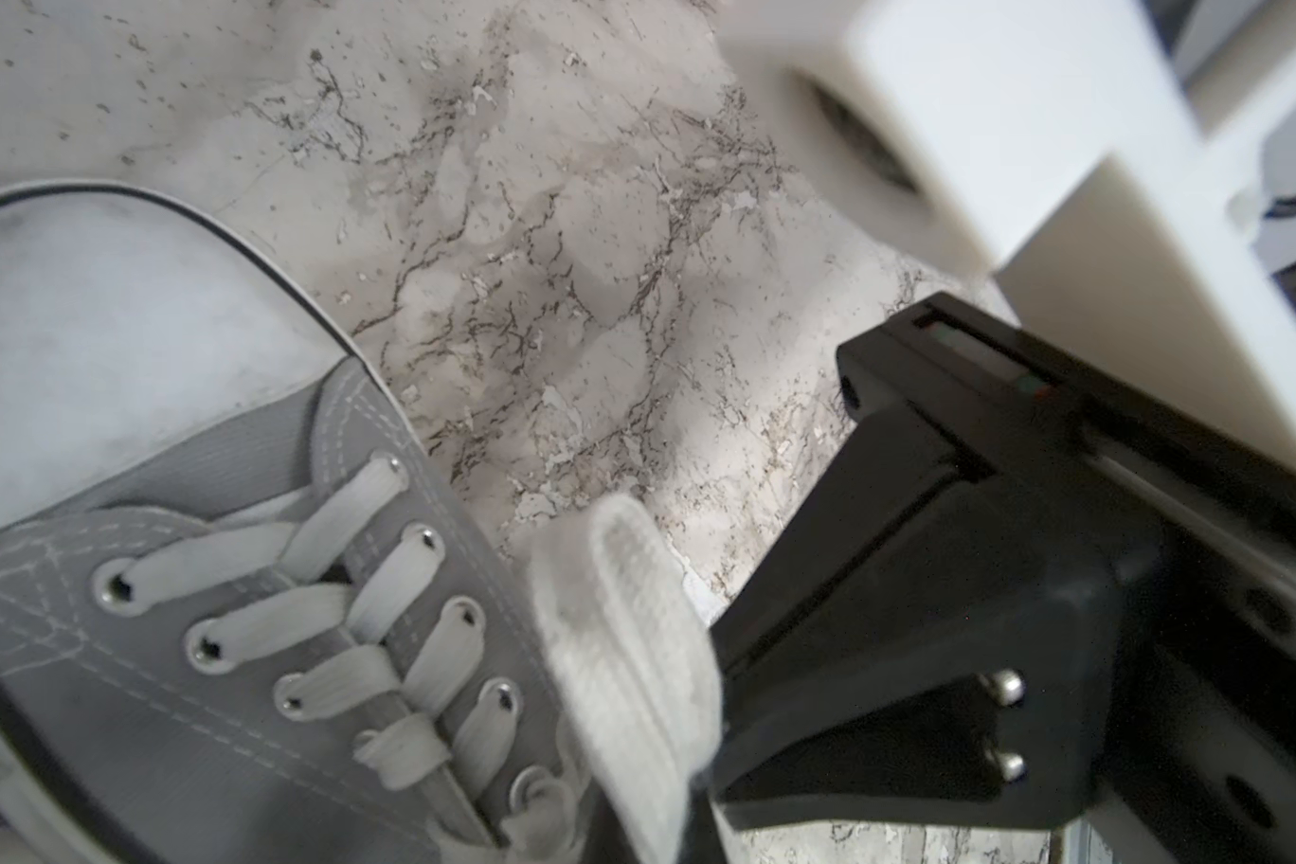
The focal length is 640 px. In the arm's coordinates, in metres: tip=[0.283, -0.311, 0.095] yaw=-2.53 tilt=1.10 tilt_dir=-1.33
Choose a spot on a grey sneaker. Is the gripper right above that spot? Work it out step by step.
Grey sneaker: at (190, 605)
Where the gripper would land: (566, 805)
Gap right in the picture ≈ -0.063 m
Gap up in the picture ≈ 0.027 m
Picture right, in the arm's axes = (cos(yaw), sin(yaw)) = (cos(-2.53), sin(-2.53)) = (-0.819, -0.574)
Picture up, in the arm's axes = (-sin(yaw), cos(yaw)) = (0.574, -0.819)
Move = gap right × picture right + gap up × picture up = -0.063 × (-0.819, -0.574) + 0.027 × (0.574, -0.819) = (0.067, 0.014) m
Goal = tip + move = (0.283, -0.311) + (0.067, 0.014) = (0.350, -0.297) m
Distance to move = √(0.067² + 0.014²) = 0.068 m
Lined up (within 0.02 m)? 0.068 ≥ 0.02, so no
